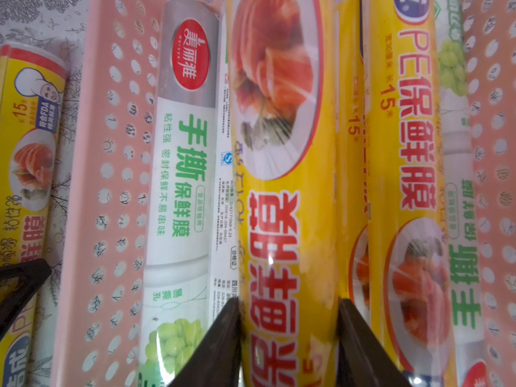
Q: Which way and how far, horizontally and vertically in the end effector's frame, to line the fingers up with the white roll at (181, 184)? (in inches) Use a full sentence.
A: The sideways and vertical offset from the gripper's axis to the white roll at (181, 184) is 2.9 inches left and 0.9 inches up.
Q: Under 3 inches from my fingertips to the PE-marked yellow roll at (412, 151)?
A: no
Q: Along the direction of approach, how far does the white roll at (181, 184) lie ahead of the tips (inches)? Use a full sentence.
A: The along-axis distance from the fingertips to the white roll at (181, 184) works out to 2.9 inches.
